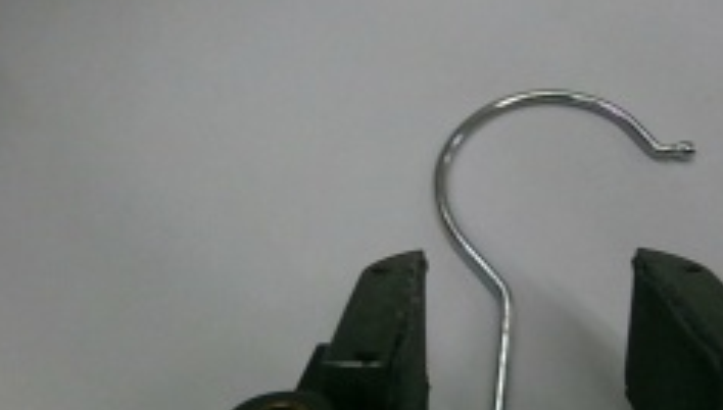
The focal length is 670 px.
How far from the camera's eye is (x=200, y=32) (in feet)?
0.55

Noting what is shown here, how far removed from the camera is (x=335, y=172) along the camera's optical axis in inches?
5.51

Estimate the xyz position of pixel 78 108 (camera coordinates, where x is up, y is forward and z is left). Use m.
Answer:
(0.021, 0.161, 0.061)

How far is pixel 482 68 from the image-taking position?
0.15 metres

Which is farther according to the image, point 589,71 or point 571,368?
point 589,71

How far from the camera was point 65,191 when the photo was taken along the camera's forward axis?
0.489ft

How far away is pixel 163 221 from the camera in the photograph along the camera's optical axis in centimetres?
14.1

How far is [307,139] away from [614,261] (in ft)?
0.22

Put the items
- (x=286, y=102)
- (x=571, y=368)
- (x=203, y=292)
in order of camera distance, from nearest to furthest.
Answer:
(x=571, y=368) < (x=203, y=292) < (x=286, y=102)

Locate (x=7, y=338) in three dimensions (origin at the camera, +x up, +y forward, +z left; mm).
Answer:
(-25, 133, 64)

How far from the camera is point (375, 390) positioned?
0.226 feet

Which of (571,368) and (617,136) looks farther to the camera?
(617,136)

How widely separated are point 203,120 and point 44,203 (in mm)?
36

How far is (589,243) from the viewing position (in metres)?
0.12

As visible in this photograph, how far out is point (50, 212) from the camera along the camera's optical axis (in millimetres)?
147

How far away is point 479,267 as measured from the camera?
0.12 meters

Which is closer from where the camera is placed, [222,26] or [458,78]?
[458,78]

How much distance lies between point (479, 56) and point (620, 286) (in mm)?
63

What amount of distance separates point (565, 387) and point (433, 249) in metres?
0.04

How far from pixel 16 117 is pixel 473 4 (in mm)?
105

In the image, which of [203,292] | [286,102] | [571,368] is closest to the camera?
[571,368]

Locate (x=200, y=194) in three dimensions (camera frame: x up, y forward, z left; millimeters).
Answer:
(2, 143, 32)

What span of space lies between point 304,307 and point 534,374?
1.72 inches
